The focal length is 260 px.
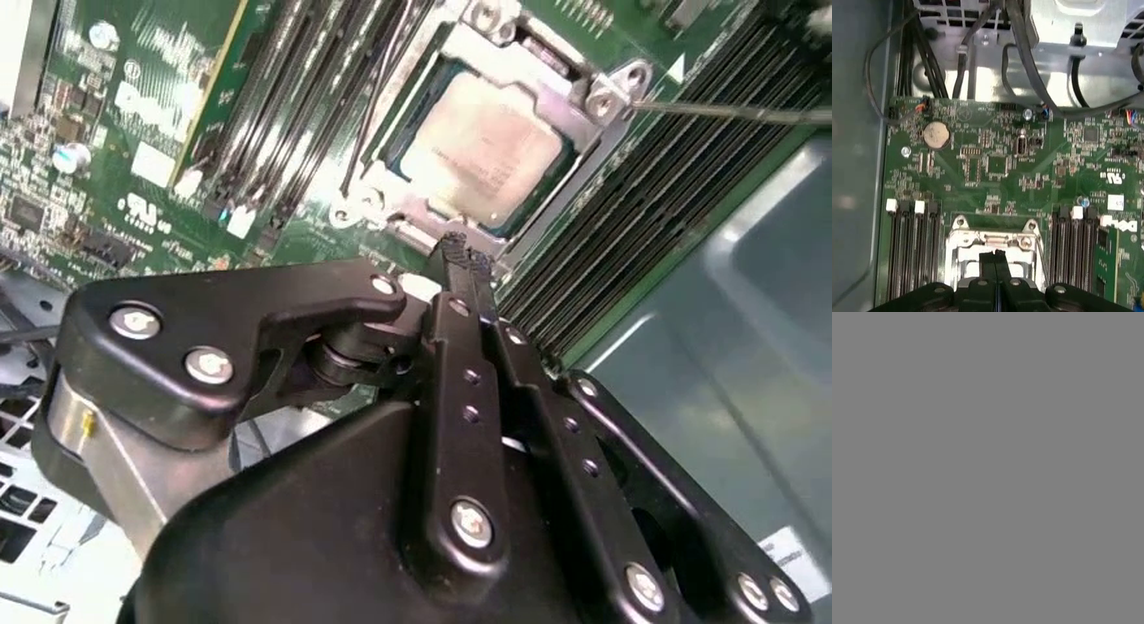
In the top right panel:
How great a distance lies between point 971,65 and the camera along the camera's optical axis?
0.22 metres

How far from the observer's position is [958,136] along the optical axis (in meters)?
0.20

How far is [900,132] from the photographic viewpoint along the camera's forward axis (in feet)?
0.66

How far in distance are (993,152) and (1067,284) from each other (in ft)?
0.38

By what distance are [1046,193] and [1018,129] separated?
0.06 m

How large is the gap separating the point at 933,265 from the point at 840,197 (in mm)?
91

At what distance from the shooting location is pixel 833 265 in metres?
0.14

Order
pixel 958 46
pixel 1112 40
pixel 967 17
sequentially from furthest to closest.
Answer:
pixel 958 46 → pixel 967 17 → pixel 1112 40

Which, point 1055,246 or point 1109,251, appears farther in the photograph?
point 1055,246

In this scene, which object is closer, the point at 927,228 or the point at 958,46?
the point at 927,228

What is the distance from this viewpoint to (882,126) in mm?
195

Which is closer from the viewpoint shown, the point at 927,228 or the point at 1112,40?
the point at 1112,40

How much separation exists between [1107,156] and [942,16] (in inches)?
6.74

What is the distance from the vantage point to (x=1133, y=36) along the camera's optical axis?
0.22 meters

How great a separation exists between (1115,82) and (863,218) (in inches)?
9.03

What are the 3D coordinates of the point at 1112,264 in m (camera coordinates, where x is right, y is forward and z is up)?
(0.084, 0.174, -0.073)

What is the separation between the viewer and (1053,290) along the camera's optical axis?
0.10 m

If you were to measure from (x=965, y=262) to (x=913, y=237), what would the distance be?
0.146 feet

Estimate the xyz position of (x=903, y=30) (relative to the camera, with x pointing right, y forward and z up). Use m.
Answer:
(-0.072, 0.217, 0.107)

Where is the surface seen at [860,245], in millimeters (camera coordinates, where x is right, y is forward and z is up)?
(-86, 170, -61)

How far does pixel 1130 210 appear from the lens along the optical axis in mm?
208

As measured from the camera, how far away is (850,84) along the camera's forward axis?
148 millimetres

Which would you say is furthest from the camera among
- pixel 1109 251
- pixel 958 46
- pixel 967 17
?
pixel 958 46
